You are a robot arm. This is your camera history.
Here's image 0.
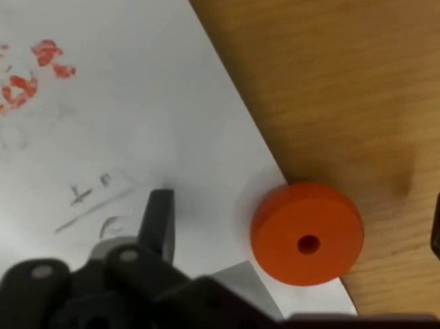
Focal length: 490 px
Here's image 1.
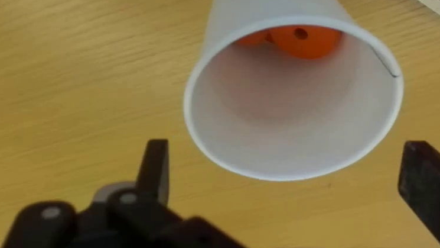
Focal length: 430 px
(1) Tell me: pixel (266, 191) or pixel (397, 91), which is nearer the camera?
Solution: pixel (397, 91)
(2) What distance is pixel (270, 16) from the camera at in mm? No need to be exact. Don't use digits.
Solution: one hundred forty-six millimetres
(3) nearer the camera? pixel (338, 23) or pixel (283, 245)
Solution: pixel (338, 23)
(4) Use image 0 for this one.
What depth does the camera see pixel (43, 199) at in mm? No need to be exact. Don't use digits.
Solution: one hundred sixty-eight millimetres
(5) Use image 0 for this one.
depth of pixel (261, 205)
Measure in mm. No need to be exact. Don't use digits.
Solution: one hundred seventy millimetres
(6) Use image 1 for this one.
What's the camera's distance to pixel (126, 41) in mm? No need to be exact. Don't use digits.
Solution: two hundred seventy-six millimetres
